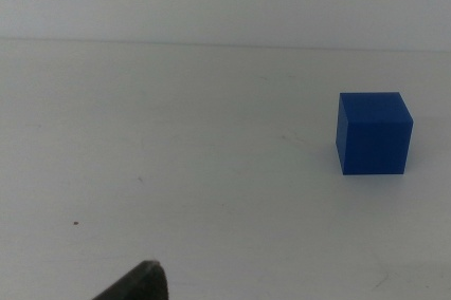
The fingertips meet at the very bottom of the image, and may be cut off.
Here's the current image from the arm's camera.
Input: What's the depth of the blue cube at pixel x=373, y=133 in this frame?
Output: 37.5 centimeters
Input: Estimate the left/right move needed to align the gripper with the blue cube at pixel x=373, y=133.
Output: 6.1 centimeters to the right
